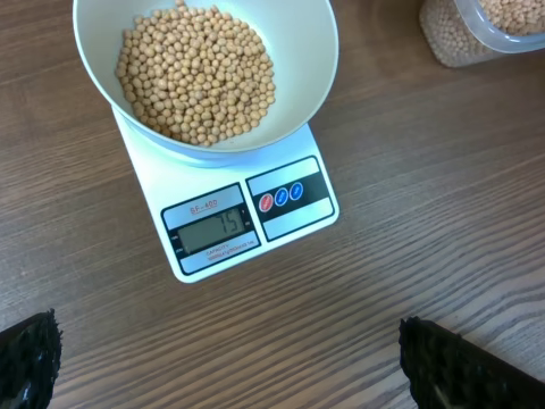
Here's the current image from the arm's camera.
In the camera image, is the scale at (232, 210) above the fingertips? yes
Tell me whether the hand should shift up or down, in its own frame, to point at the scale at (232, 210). down
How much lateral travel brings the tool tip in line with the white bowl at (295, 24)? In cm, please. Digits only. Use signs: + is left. -4
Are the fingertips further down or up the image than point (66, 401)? up
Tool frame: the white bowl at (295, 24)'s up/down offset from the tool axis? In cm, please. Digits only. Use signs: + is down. -7
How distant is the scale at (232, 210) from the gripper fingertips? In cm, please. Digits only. 21
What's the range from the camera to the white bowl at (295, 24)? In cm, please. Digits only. 28
